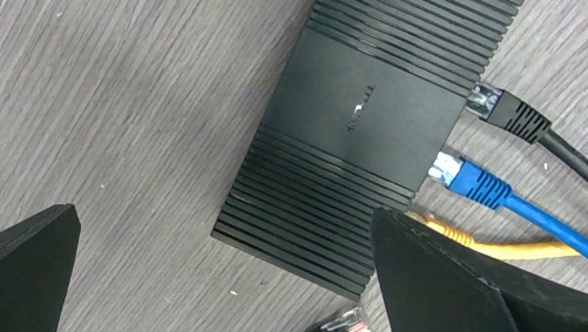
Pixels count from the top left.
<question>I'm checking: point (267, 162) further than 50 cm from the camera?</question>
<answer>No.</answer>
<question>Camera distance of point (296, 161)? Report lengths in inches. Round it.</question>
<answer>Approximately 8 in.</answer>
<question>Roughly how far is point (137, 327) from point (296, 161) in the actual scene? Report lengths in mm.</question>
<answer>Approximately 122 mm.</answer>
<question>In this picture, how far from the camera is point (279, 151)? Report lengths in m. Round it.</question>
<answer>Approximately 0.19 m.</answer>
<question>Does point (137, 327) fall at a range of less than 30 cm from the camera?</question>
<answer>Yes.</answer>
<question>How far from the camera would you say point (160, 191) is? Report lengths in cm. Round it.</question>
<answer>Approximately 23 cm.</answer>
